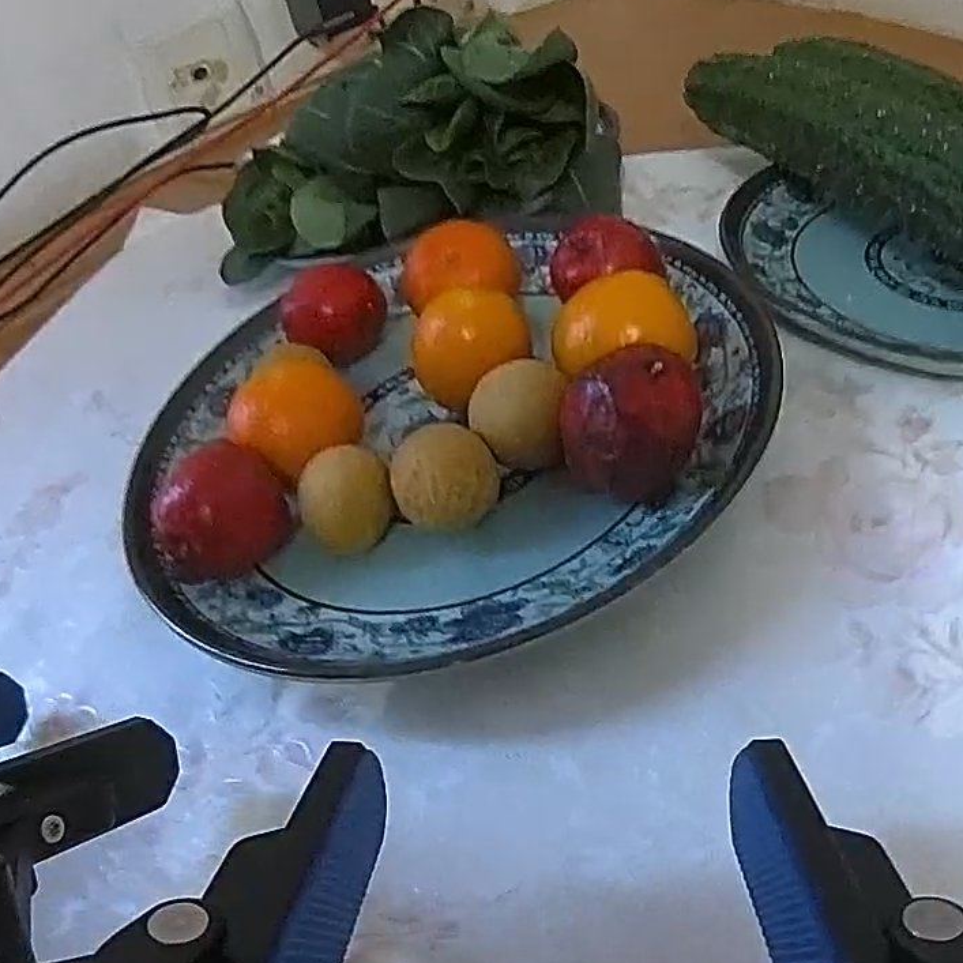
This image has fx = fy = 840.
Query: If a hook dragged the red apple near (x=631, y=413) horizontally until it reached the nearer side edge of the picture, would it move left or right? Format: JSON
Result: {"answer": "right"}
Query: Viewed in portrait after a clockwise quarter-turn, does the blue patterned plate near (x=843, y=278) lie toward the top or bottom? Format: JSON
Result: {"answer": "bottom"}
Query: Would cropping away the left half of this picture keep the red apple in view? Format: JSON
Result: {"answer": "yes"}
Query: If the image were rotated by four quarter turns, would the blue patterned plate near (x=843, y=278) sit on the left or right? Format: JSON
Result: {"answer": "right"}
